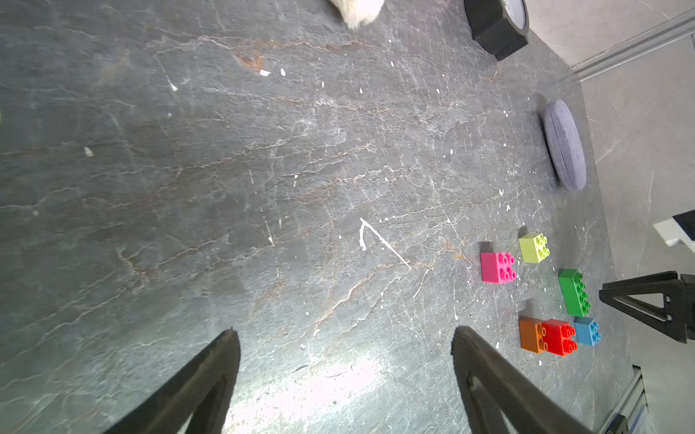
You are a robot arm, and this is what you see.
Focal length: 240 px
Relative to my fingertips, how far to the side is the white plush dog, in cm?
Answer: 0.5 cm to the right
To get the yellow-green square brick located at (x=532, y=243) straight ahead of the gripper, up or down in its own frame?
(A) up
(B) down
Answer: (B) down
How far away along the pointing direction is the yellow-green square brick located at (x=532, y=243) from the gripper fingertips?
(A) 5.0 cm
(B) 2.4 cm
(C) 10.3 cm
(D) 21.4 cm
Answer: (D) 21.4 cm
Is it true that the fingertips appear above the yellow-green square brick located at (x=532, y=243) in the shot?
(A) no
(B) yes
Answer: (A) no
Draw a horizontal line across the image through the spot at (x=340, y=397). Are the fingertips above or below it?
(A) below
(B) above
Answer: (B) above
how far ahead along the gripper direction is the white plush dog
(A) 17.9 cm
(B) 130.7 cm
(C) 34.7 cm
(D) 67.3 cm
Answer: (A) 17.9 cm
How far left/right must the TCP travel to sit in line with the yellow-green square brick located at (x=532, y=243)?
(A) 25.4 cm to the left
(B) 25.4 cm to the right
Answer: (B) 25.4 cm to the right
